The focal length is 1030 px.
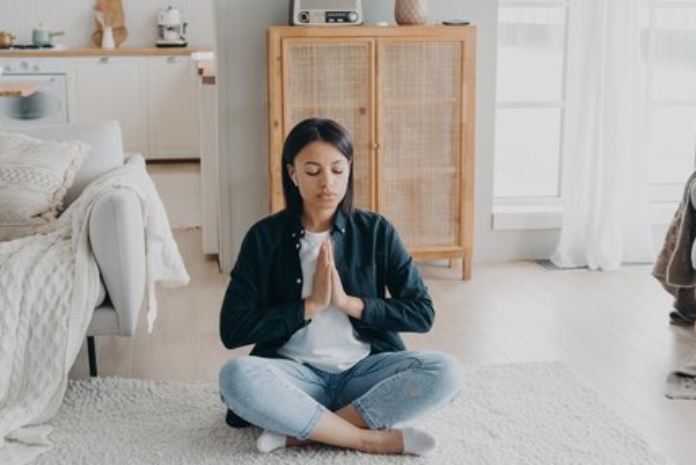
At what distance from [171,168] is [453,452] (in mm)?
5136

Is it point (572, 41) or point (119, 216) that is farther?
point (572, 41)

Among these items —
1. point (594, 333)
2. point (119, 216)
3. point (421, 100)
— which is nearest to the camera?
point (119, 216)

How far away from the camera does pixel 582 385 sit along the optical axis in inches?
120

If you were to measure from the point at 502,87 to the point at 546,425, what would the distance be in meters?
2.34

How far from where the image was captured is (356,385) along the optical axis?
2569 millimetres

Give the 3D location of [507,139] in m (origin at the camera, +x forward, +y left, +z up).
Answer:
(4.81, -0.75, 0.43)

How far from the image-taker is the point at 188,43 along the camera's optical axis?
7.69 m

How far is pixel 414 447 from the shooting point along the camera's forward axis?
8.32 ft

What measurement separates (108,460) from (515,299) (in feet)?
6.65

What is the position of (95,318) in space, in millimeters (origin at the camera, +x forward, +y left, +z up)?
(2923, 713, -244)

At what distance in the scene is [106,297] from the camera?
2.95 meters

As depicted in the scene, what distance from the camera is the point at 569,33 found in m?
4.57

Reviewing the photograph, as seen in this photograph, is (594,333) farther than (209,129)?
No

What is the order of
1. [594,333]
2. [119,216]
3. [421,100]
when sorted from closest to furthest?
[119,216] → [594,333] → [421,100]

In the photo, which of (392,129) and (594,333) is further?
(392,129)

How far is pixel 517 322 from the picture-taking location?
3.79m

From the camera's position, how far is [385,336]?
2.66 m

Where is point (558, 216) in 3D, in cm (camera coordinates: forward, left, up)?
(473, -97, 7)

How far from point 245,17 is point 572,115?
150cm

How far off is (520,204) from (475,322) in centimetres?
122

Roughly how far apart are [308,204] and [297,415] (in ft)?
1.71

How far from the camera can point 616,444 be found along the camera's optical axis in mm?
2624
